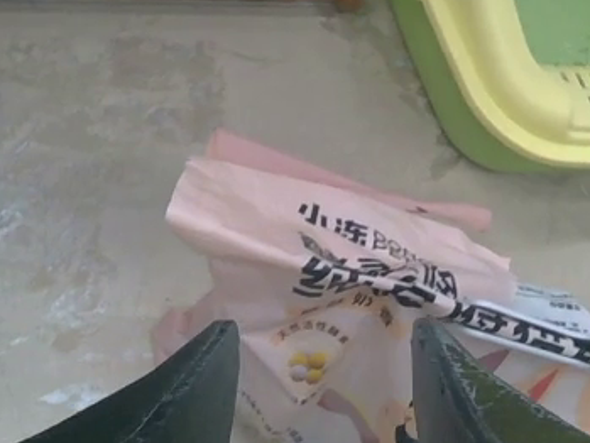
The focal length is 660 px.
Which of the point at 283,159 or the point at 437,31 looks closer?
the point at 283,159

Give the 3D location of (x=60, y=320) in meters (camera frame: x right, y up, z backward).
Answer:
(-0.128, -0.054, -0.373)

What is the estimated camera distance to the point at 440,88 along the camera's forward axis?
452 mm

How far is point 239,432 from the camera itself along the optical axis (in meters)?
0.371

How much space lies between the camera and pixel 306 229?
0.270 m

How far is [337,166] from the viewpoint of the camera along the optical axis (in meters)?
0.448

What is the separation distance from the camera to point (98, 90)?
43.0 cm

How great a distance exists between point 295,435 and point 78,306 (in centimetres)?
14.9

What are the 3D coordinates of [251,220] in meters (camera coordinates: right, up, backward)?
(-0.016, 0.000, -0.246)

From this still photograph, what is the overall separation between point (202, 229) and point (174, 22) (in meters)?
0.276

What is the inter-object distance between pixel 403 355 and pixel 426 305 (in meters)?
0.030

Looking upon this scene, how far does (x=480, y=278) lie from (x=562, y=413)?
7.8cm

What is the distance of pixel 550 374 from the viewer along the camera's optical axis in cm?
28.7

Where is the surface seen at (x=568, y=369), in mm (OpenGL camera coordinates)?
(124, -67, -287)

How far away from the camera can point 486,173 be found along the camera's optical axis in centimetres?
47.4

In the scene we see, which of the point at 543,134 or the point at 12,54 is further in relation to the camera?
the point at 12,54

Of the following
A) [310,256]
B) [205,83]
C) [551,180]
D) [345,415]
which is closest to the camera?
[310,256]

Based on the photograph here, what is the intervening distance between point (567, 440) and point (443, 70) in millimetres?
387

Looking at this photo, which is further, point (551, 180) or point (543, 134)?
point (551, 180)

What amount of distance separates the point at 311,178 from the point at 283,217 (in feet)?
0.137

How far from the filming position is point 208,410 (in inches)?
4.58

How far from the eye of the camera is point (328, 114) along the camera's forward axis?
0.462 metres

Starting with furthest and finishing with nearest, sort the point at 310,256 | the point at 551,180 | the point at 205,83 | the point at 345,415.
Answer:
the point at 551,180
the point at 205,83
the point at 345,415
the point at 310,256
